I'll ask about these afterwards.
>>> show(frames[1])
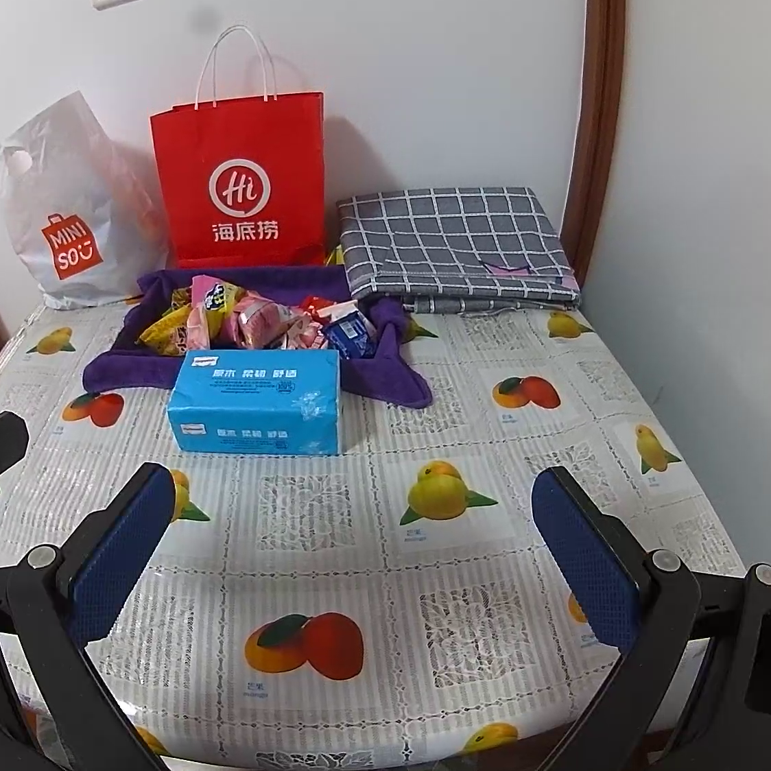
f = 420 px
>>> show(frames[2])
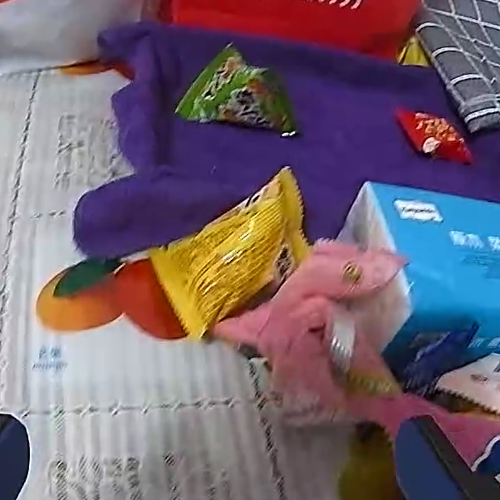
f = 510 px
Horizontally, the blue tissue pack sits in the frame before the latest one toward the left.
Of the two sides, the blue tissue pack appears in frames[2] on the right.
